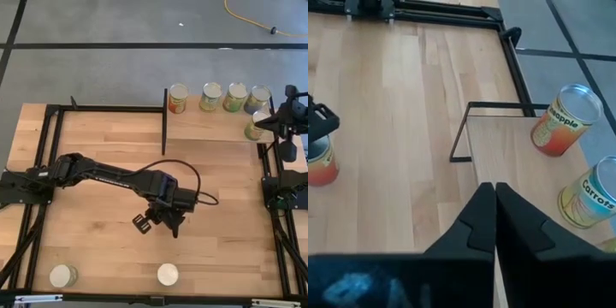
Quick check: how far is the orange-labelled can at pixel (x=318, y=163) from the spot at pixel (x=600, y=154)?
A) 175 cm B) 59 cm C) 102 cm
A) 175 cm
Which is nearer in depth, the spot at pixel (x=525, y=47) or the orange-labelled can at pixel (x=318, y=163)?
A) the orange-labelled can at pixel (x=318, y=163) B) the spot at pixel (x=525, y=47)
A) the orange-labelled can at pixel (x=318, y=163)
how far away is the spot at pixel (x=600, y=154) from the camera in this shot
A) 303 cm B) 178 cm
B) 178 cm
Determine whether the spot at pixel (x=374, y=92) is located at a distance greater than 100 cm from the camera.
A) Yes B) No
B) No
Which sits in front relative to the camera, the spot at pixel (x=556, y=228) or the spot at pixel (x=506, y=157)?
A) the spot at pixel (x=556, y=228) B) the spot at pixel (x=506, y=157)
A) the spot at pixel (x=556, y=228)
